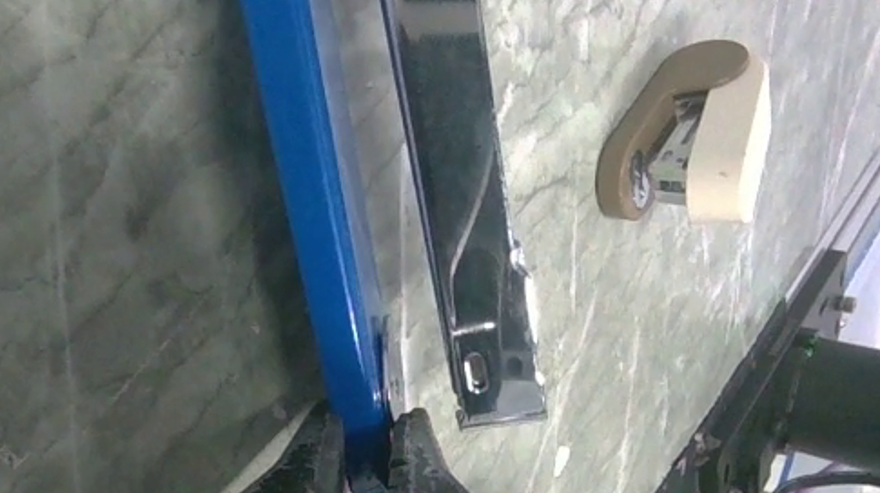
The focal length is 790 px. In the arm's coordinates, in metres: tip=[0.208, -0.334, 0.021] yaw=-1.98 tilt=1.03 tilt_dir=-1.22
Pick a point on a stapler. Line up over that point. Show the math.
Stapler: pixel (309, 162)
Spot straight below the gripper: (312, 400)
Gap right in the image ≈ -0.021 m
Gap up in the image ≈ 0.050 m
Image right, in the arm's axes = (cos(yaw), sin(yaw)) = (cos(-1.98), sin(-1.98)) = (-0.398, -0.917)
Image up, in the arm's axes = (-sin(yaw), cos(yaw)) = (0.917, -0.398)
Move = gap right × image right + gap up × image up = -0.021 × (-0.398, -0.917) + 0.050 × (0.917, -0.398) = (0.054, -0.001) m
Target = tip + move = (0.208, -0.334) + (0.054, -0.001) = (0.262, -0.335) m
Distance to move = √(0.054² + (-0.001)²) = 0.054 m
Lined up before the move (within 0.02 m)? 0.054 ≥ 0.02, so no
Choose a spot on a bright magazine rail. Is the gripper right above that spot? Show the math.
Bright magazine rail: pixel (458, 162)
Spot straight below the gripper: (312, 400)
Gap right in the image ≈ 0.000 m
Gap up in the image ≈ 0.049 m
Image right, in the arm's axes = (cos(yaw), sin(yaw)) = (cos(-1.98), sin(-1.98)) = (-0.398, -0.917)
Image up, in the arm's axes = (-sin(yaw), cos(yaw)) = (0.917, -0.398)
Move = gap right × image right + gap up × image up = 0.000 × (-0.398, -0.917) + 0.049 × (0.917, -0.398) = (0.045, -0.020) m
Target = tip + move = (0.208, -0.334) + (0.045, -0.020) = (0.253, -0.354) m
Distance to move = √(0.045² + (-0.020)²) = 0.049 m
Lined up (within 0.02 m)? 0.049 ≥ 0.02, so no
